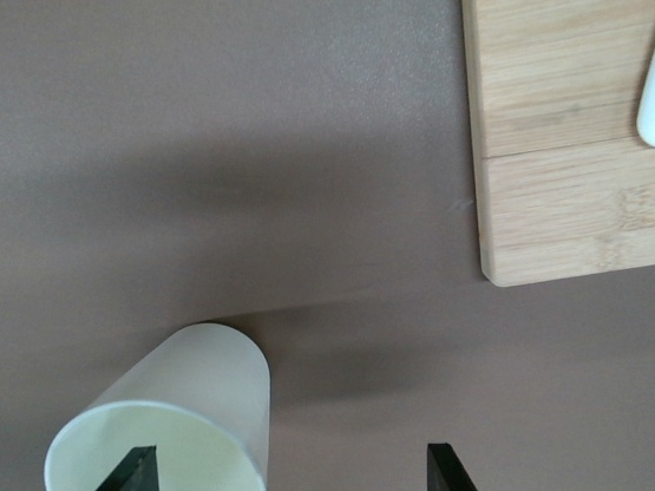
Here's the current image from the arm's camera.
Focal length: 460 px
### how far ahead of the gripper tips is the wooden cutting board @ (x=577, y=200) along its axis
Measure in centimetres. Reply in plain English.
In the pointing direction, the distance still to close between the jaws and the wooden cutting board @ (x=577, y=200) is 2.9 cm.

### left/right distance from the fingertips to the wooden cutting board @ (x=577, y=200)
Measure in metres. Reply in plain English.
Seen from the wrist camera, the wooden cutting board @ (x=577, y=200) is offset from the fingertips by 0.114 m right.

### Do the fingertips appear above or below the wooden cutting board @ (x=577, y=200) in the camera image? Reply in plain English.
The fingertips appear below the wooden cutting board @ (x=577, y=200) in the camera image.

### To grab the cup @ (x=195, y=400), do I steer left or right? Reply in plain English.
In the photo, the cup @ (x=195, y=400) is found to the left of the gripper.

